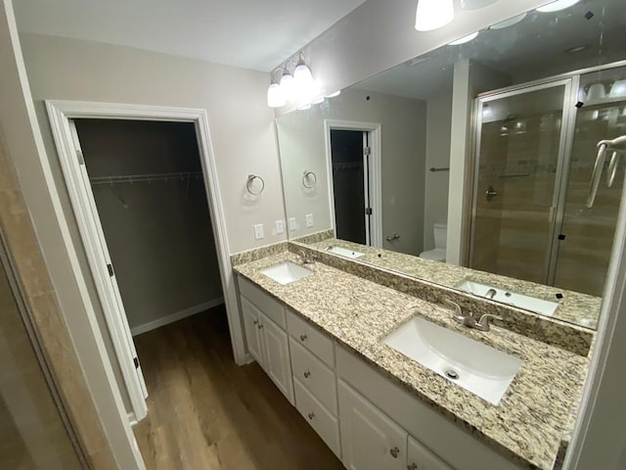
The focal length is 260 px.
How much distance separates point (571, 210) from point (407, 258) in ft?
2.48

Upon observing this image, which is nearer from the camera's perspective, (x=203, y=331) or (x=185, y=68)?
(x=185, y=68)

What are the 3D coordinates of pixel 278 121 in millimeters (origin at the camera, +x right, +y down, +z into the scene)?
(-287, -935, 2125)

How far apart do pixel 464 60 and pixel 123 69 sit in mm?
1843

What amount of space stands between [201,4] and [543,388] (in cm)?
202

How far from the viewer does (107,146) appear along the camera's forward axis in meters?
2.52

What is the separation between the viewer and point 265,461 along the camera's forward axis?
148 centimetres

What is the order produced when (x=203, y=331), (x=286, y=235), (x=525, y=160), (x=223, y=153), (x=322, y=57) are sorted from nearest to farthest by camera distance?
(x=525, y=160)
(x=322, y=57)
(x=223, y=153)
(x=286, y=235)
(x=203, y=331)

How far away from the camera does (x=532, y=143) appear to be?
1033 millimetres

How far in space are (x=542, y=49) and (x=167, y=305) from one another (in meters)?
3.60

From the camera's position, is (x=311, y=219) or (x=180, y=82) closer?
(x=180, y=82)

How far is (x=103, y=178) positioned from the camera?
251 cm

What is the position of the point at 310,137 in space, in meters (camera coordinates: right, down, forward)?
(-0.02, -0.78, 2.05)

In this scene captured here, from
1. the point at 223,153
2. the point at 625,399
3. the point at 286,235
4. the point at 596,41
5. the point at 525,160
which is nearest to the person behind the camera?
the point at 625,399

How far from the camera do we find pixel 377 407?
1012 mm

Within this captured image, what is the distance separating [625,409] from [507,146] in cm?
107

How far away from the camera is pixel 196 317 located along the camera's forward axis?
10.2 feet

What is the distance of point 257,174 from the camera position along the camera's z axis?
2113 mm

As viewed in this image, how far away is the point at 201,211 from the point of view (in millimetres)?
3133

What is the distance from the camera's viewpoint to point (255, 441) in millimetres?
1602

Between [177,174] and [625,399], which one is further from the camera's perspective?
[177,174]

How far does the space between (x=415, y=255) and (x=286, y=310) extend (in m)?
0.83

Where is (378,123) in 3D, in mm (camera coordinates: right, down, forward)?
(403, -687, 1590)
